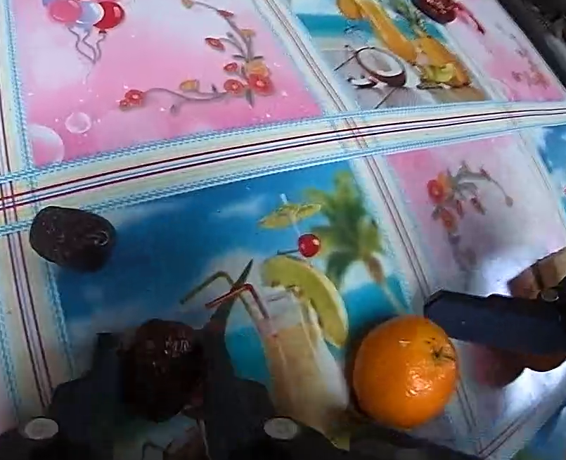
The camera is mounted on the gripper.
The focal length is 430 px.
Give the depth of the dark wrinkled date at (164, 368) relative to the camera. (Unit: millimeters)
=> 110mm
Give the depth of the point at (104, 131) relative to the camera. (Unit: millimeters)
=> 148mm
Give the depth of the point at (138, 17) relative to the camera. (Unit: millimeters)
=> 179mm
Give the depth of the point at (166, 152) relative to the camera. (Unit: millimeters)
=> 153mm
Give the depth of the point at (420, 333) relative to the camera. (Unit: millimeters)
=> 129mm
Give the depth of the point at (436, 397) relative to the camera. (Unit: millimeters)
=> 125mm
